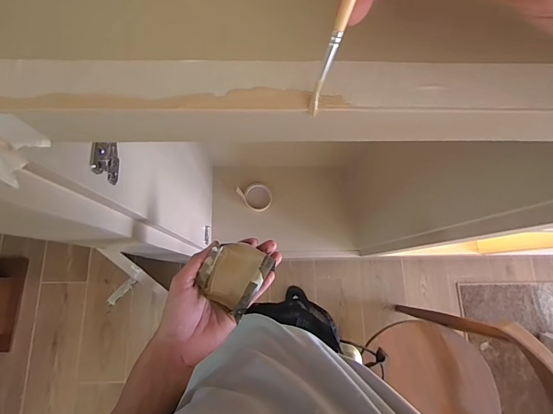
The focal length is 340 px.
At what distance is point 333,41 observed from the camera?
0.448ft

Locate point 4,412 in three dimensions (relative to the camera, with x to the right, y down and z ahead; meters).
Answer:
(-1.044, 0.781, 1.347)

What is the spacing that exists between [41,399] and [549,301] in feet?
7.122

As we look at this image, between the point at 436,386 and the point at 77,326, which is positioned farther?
the point at 77,326

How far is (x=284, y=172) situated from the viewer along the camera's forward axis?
1063mm

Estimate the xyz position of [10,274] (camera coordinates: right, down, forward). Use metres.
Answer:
(-1.130, 0.285, 1.448)

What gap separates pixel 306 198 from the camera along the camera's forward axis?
1063mm

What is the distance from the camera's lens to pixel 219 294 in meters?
0.432

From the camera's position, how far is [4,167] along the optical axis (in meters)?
0.201

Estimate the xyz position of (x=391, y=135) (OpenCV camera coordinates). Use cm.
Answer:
(6.9, -4.4, 20.5)

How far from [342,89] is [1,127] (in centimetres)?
17.0

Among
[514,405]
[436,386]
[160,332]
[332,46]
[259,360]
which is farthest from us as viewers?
[514,405]

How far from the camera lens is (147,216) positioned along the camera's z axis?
1.458 ft

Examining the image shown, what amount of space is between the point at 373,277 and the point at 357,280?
7.0cm

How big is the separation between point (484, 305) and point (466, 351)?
0.512 m

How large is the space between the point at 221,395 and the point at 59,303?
4.536 feet

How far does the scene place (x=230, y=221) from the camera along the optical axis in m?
1.079

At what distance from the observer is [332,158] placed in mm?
1016

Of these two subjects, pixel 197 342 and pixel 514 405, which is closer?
pixel 197 342

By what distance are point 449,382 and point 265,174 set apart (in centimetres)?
88.2

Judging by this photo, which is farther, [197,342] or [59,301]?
[59,301]

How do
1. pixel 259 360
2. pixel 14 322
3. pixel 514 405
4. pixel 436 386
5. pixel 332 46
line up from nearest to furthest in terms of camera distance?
pixel 332 46, pixel 259 360, pixel 436 386, pixel 14 322, pixel 514 405

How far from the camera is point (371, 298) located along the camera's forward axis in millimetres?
1559
